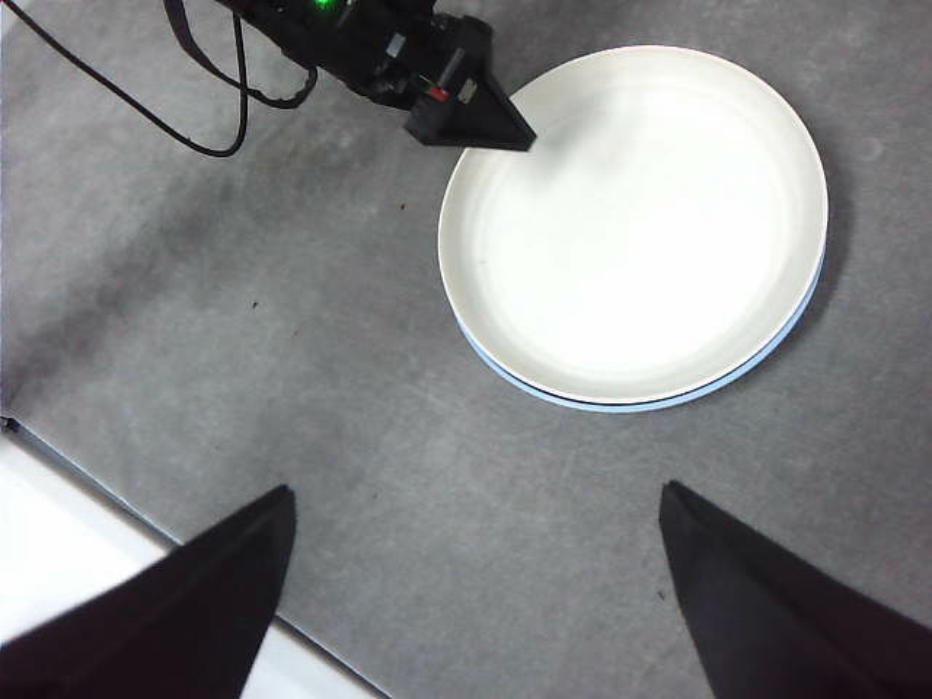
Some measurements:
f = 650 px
How wide should I open the fingers to get around the white plate at pixel (635,219), in m? Use a full sentence.
Answer: The width across the white plate at pixel (635,219) works out to 0.209 m.
Next, the distance between the white plate at pixel (635,219) and the blue plate at pixel (513,380). (Unit: m) Use a full sentence.
Answer: From the white plate at pixel (635,219) to the blue plate at pixel (513,380) it is 0.119 m.
